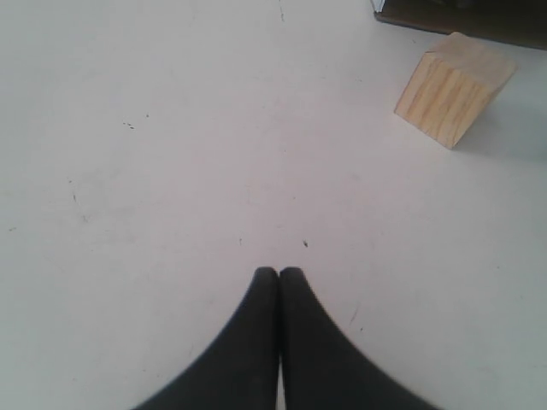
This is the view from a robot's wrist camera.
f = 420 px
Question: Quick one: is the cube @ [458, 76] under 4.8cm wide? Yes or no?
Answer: No.

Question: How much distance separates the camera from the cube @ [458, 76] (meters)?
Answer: 0.365

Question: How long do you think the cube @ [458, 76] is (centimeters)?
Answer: 10.2

